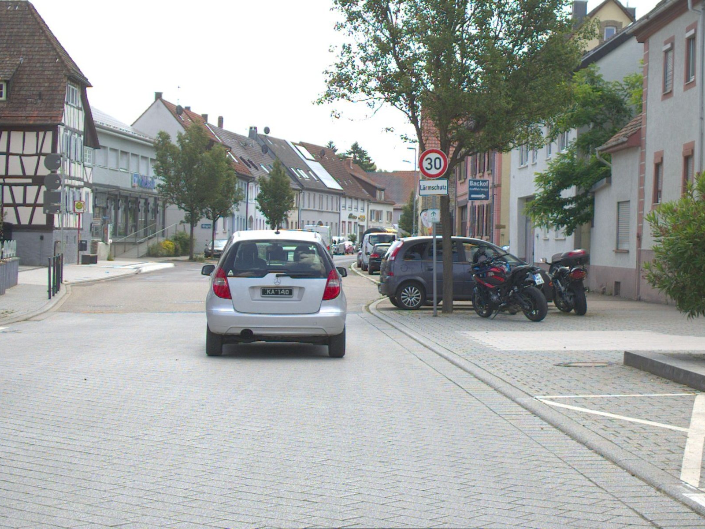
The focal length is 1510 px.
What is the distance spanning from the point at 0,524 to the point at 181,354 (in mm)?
11086

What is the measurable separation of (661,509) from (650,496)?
0.63 m

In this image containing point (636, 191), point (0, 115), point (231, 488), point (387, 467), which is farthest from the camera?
point (0, 115)

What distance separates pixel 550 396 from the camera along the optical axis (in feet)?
45.3

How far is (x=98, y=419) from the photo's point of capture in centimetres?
1215

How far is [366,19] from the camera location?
3107 centimetres

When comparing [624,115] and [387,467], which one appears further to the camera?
[624,115]

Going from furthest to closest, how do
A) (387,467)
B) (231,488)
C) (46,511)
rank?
(387,467), (231,488), (46,511)

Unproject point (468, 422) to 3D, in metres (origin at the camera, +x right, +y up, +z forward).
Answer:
(0.94, -1.27, 12.29)

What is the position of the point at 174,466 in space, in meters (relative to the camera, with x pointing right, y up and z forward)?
(-1.16, -1.30, 9.84)

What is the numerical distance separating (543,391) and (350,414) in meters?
2.51

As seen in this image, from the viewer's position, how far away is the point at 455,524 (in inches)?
314

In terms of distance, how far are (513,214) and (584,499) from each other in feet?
201

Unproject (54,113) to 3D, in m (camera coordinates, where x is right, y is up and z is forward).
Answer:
(-13.66, 6.90, 69.47)

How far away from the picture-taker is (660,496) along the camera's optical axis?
8607mm

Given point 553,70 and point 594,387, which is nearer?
point 594,387

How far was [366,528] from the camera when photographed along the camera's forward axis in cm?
780

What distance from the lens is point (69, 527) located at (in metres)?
7.75

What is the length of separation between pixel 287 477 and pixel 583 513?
2.15 metres

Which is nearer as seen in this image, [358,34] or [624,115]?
[358,34]

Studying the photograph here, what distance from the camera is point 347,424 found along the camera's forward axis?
11956mm

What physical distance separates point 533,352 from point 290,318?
11.3 feet

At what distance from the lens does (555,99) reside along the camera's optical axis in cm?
3013
